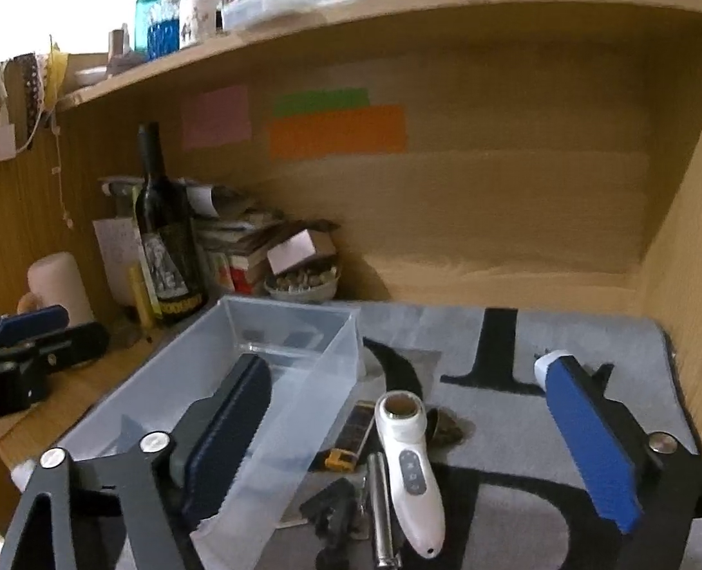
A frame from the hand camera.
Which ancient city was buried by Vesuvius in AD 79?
Pompeii was buried by the eruption of Vesuvius in AD 79.
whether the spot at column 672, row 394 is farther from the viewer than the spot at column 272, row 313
no
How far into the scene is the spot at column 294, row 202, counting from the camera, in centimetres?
approx. 58.8 cm
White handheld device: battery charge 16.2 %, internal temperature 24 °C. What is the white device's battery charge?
The white device's battery charge is 16.2 %.
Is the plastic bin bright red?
No, it's clear.
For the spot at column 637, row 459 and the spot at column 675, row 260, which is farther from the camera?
the spot at column 675, row 260
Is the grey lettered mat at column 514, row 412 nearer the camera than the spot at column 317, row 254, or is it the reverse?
the grey lettered mat at column 514, row 412
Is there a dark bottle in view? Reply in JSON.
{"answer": "yes"}
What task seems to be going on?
A gripper seems to be about to pick up small items lying beside a clear plastic bin.
